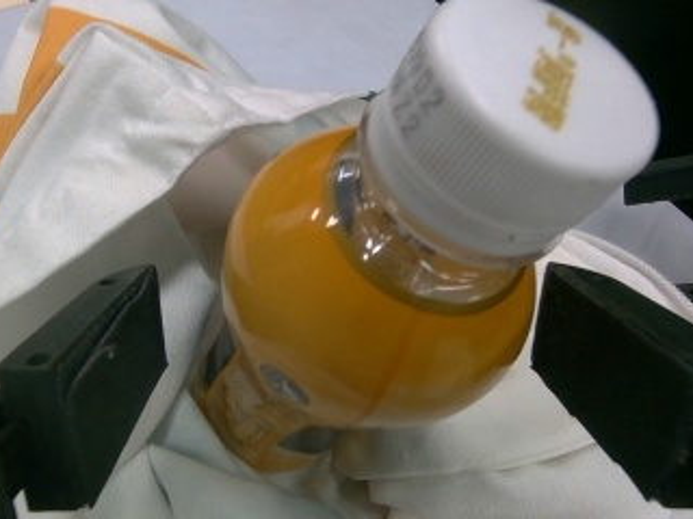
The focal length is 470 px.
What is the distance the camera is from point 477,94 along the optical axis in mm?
47

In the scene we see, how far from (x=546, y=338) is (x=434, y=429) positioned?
0.231 feet

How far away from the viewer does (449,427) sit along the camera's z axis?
0.152 metres

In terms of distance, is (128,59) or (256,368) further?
(128,59)

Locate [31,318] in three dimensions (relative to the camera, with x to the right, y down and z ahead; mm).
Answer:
(-77, 15, 108)

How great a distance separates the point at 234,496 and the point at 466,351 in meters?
0.094

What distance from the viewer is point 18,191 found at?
0.395ft

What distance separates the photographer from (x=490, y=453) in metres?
0.150

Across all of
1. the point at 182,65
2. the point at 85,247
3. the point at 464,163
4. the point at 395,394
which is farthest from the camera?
the point at 182,65

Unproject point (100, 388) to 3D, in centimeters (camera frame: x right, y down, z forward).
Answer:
(-3.7, 1.9, 6.7)

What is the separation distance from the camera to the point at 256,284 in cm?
7.3

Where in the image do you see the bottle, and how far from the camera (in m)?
(364, 325), 0.069 m

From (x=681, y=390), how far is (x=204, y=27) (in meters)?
0.302

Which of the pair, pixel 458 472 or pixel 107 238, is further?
pixel 458 472

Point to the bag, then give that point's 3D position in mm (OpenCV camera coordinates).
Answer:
(94, 120), at (-68, -38, 121)

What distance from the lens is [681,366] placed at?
0.221 feet

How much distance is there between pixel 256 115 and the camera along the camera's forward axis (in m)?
0.130

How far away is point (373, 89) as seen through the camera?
30.6 centimetres

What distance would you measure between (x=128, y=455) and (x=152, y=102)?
0.331ft
